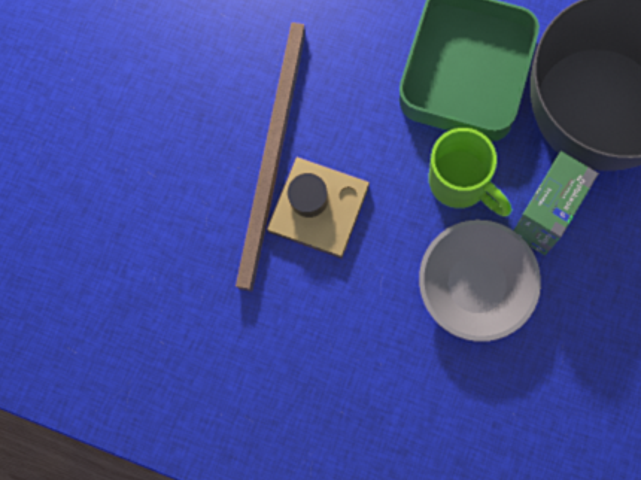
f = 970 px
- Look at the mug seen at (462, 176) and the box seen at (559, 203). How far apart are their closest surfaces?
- 1.1 centimetres
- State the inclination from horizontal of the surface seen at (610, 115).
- 0 degrees
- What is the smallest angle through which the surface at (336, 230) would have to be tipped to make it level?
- 0 degrees
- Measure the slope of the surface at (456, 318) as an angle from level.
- 48 degrees
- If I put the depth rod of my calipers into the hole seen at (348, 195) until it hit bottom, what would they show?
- 0.6 centimetres
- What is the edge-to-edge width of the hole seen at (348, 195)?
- 2.0 centimetres
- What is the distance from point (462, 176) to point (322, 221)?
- 16.0 centimetres
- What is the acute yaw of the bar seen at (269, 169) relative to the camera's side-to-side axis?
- 80 degrees
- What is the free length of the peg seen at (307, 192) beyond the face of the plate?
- 2.8 centimetres
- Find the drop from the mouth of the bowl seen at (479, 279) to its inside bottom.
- 3.1 centimetres
